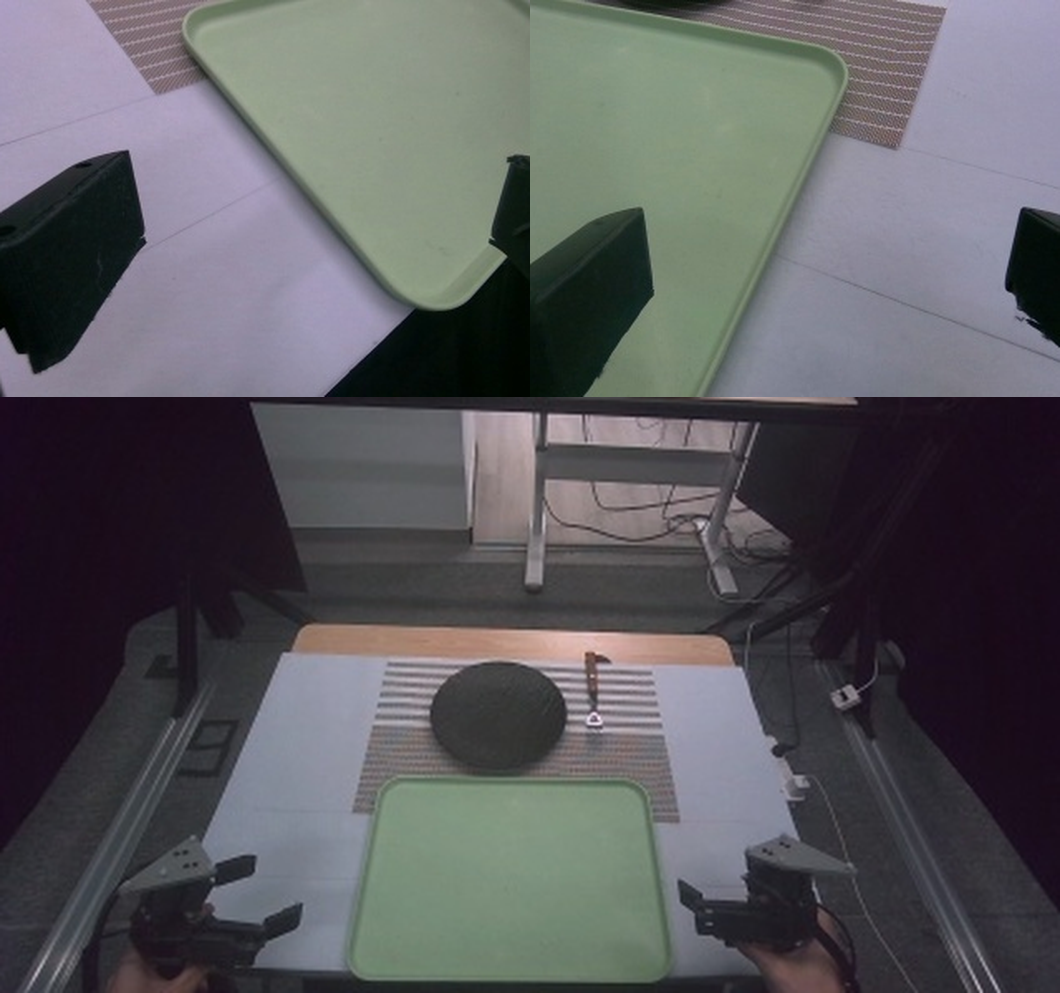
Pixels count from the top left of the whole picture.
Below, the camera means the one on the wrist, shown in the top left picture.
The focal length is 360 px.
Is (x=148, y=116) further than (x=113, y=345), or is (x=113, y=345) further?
(x=148, y=116)

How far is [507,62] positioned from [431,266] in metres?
0.252

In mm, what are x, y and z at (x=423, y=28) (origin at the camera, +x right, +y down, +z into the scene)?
(149, -161, 327)

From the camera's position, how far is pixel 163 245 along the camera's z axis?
0.617 feet

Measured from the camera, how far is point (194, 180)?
0.211 metres

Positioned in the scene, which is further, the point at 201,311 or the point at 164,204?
the point at 164,204

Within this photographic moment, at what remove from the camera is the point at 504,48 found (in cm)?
33.8

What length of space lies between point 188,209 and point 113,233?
120mm

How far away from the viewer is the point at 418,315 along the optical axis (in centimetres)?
19.3

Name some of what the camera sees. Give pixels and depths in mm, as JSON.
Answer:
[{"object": "green tray", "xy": [404, 124], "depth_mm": 260}]

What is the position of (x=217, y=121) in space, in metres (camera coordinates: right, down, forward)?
(-0.030, -0.050, 0.235)

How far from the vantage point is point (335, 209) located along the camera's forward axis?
21.3 cm

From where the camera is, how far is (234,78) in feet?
0.829

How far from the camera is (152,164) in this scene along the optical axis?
21.1 centimetres

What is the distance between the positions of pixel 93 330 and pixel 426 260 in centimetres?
17.7

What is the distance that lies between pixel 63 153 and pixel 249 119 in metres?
0.106

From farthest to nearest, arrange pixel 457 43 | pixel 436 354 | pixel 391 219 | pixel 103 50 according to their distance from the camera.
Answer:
pixel 457 43
pixel 103 50
pixel 391 219
pixel 436 354

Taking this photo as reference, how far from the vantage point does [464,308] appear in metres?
0.202
